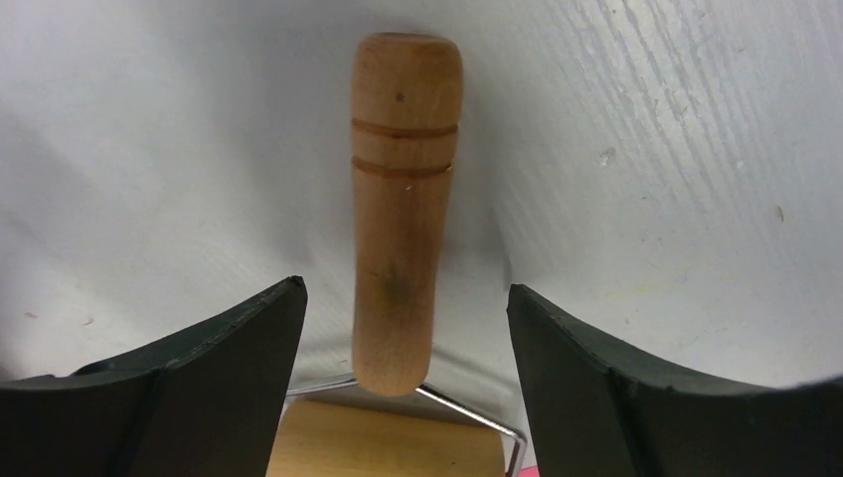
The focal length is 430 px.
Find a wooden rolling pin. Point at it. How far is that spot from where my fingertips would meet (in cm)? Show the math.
Where the fingertips would meet: at (404, 292), depth: about 14.9 cm
Wooden rolling pin: at (408, 65), depth: about 10.3 cm
Forward = object depth - fingertip depth = 10.3 - 14.9 = -4.6 cm
Right of the fingertips: about 0.2 cm
Down from the fingertips: about -6.0 cm
Distance = sqrt(forward^2 + right^2 + down^2) = sqrt((-4.6)^2 + 0.2^2 + (-6.0)^2) = 7.6 cm
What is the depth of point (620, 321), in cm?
16.1
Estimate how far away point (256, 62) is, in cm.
12.8
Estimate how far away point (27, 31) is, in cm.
13.1
